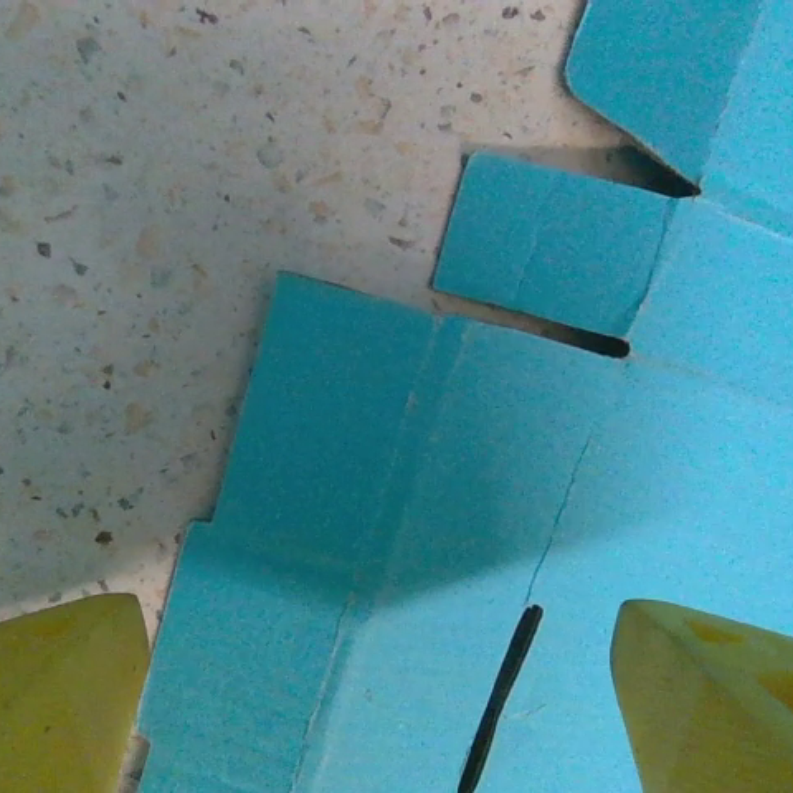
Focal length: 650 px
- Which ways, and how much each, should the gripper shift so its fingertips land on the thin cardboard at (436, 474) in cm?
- Right by 0.9 centimeters, up by 1.6 centimeters, forward by 1.7 centimeters
